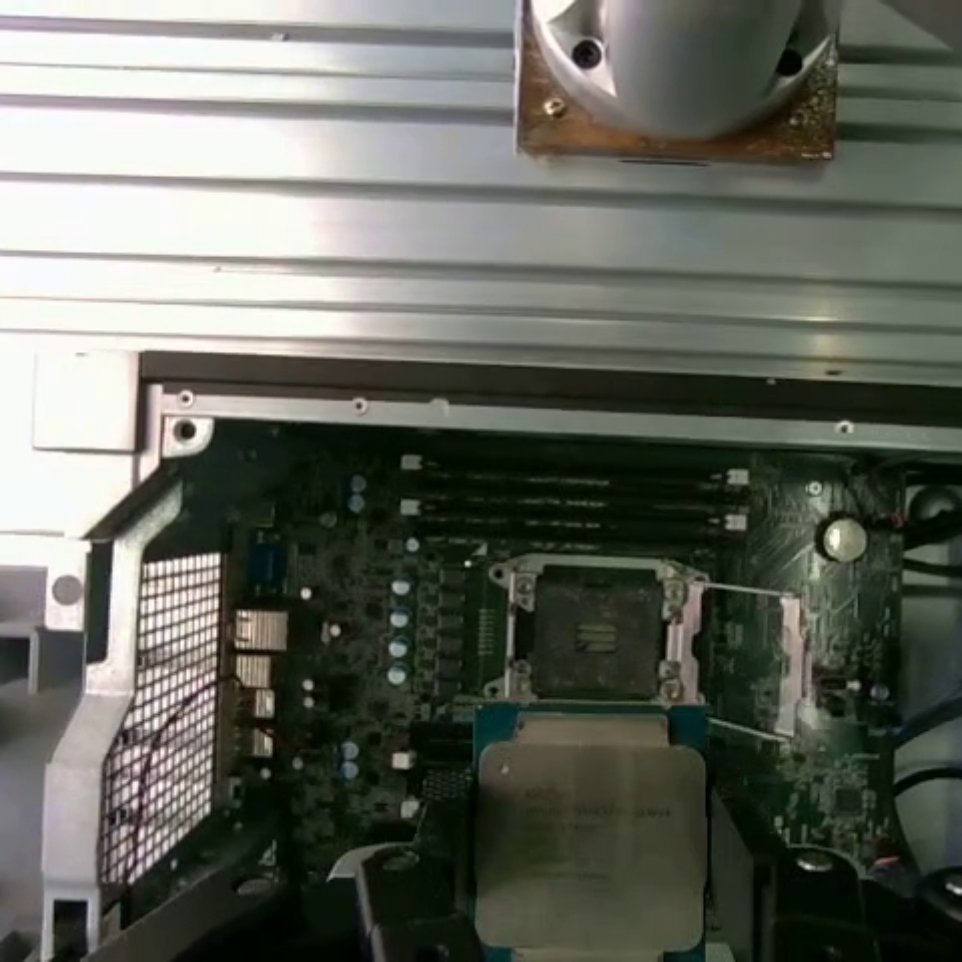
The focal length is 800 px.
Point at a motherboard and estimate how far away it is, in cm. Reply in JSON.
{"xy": [417, 576], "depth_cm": 37.3}
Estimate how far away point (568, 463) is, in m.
0.373
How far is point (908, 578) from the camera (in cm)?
39.1
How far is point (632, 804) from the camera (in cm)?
14.7
